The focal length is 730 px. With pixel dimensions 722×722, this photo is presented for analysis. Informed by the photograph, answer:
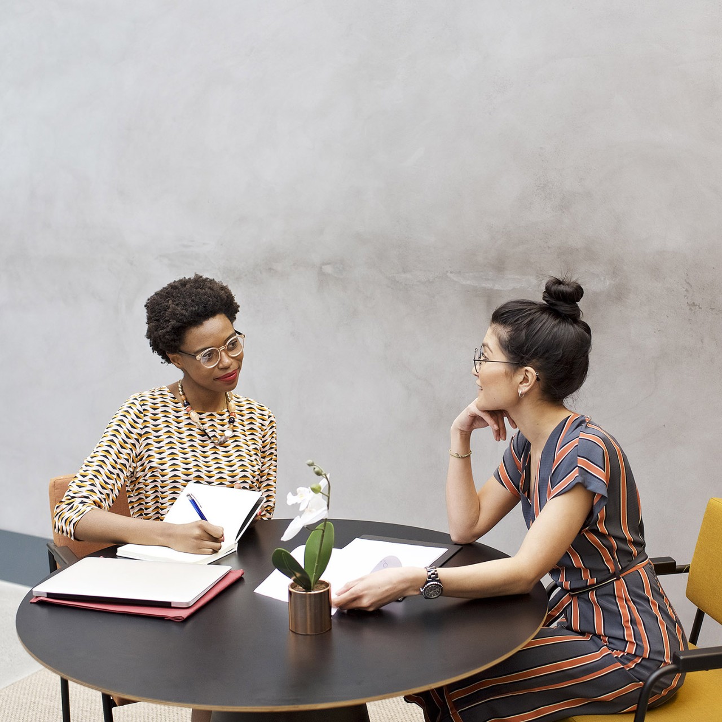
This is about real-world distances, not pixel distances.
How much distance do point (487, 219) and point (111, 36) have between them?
2356mm

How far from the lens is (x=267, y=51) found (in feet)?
11.5

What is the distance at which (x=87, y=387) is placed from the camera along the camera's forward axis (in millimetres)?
4238

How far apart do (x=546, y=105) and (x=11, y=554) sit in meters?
3.78

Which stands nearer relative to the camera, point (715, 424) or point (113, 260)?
point (715, 424)

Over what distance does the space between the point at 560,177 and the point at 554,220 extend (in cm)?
17

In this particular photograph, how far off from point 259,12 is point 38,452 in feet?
9.28

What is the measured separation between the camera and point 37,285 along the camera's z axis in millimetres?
4355

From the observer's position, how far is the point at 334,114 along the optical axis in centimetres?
338

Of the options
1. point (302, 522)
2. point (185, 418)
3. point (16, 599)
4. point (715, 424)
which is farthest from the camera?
point (16, 599)

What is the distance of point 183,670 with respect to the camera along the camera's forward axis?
4.14 feet

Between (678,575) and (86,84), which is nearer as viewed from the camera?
(678,575)

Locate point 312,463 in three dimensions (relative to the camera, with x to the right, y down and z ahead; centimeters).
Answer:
(-9, 18, 130)

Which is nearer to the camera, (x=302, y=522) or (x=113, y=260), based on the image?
(x=302, y=522)

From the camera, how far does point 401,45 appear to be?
10.5 ft

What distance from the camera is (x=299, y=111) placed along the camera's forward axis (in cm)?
346

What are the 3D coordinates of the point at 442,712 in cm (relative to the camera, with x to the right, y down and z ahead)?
(19, 81, 168)

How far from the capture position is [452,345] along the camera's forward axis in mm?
3250

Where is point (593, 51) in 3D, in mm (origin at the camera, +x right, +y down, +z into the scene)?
(916, -1220, 2873)

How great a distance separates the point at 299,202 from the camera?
3.50 metres

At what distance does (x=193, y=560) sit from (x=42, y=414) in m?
3.06

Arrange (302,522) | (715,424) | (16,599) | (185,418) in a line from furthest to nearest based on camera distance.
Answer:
(16,599) > (715,424) > (185,418) > (302,522)

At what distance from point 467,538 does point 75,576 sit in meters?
0.99
